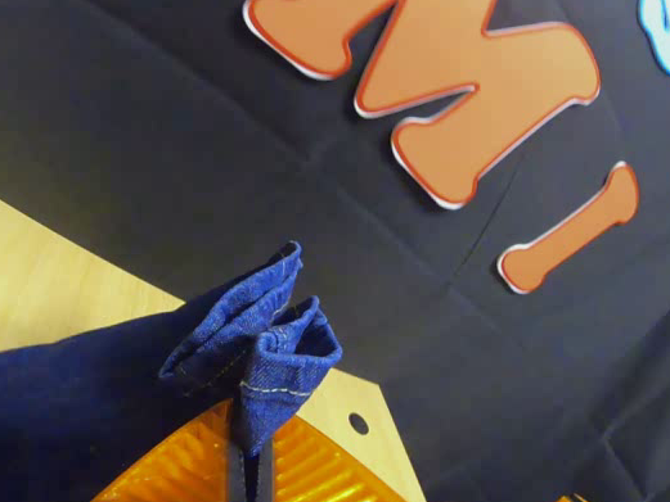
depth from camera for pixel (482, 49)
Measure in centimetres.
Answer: Approx. 37.1 centimetres
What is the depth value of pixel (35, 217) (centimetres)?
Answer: Approx. 43.1 centimetres
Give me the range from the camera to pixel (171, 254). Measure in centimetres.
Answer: Approx. 52.4 centimetres
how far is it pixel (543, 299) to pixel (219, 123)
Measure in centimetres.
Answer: Approx. 62.5 centimetres
